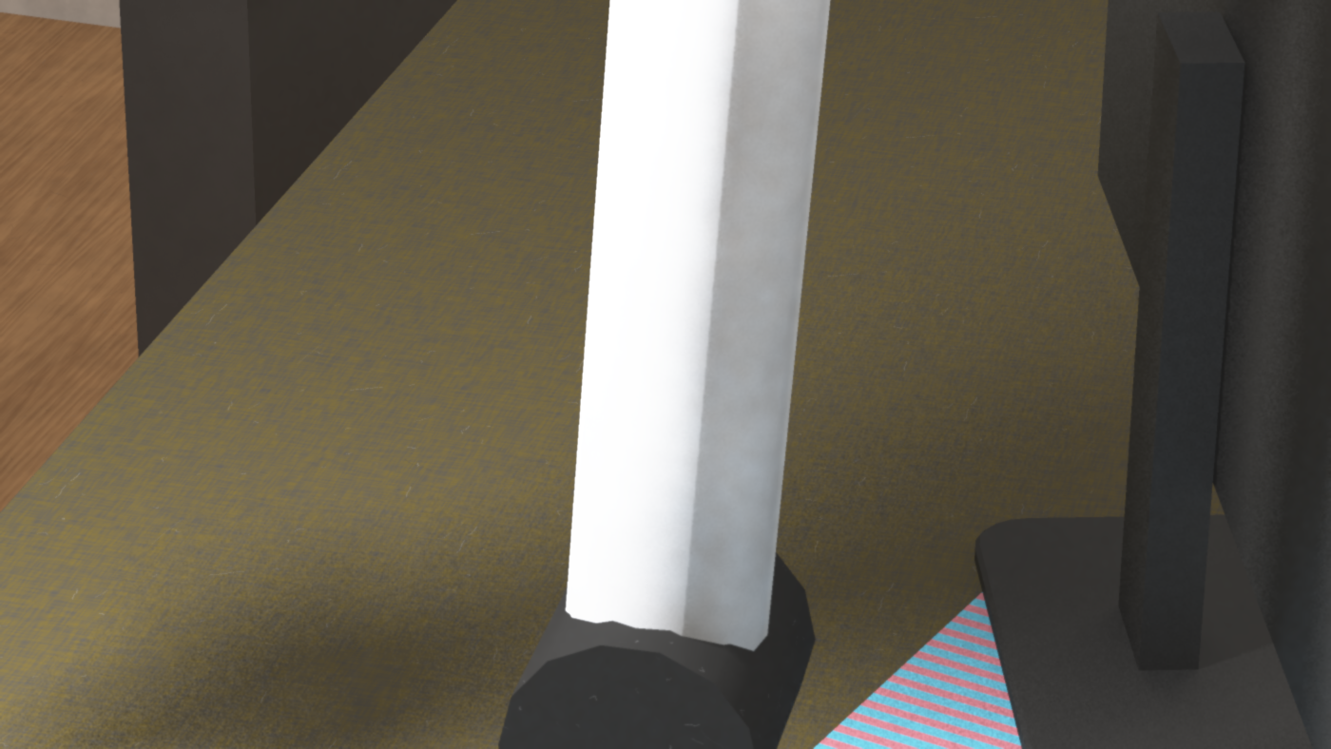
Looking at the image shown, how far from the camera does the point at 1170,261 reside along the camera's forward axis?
62.60 inches

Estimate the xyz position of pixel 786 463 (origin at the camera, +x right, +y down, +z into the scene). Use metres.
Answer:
(0.056, 0.041, 1.861)

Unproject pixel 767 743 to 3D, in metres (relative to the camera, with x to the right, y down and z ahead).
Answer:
(0.035, 0.126, 1.375)

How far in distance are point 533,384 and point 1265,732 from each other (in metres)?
0.454

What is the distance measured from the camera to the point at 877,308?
6.608ft

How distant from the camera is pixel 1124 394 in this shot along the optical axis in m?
1.928

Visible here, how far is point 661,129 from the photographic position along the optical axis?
1285 millimetres

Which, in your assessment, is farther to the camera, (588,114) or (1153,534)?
(588,114)

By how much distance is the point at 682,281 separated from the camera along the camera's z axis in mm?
1305

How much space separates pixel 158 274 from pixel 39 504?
0.664m

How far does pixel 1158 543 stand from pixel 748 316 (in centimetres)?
38.4

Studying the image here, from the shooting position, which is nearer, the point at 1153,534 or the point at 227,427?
the point at 1153,534

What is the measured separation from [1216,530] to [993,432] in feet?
0.483

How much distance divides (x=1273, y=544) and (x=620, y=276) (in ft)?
1.093

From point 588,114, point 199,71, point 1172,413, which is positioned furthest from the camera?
point 199,71

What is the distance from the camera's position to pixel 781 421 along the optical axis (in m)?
1.351

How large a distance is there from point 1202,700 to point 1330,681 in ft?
0.747

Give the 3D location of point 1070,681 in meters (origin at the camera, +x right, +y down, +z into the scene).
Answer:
(0.167, 0.126, 1.663)

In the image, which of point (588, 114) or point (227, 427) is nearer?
point (227, 427)

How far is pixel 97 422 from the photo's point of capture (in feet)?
6.211

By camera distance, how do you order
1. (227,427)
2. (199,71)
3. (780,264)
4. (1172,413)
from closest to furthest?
1. (780,264)
2. (1172,413)
3. (227,427)
4. (199,71)

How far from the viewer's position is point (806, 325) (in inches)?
78.56

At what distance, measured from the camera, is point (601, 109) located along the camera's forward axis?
2.246 metres
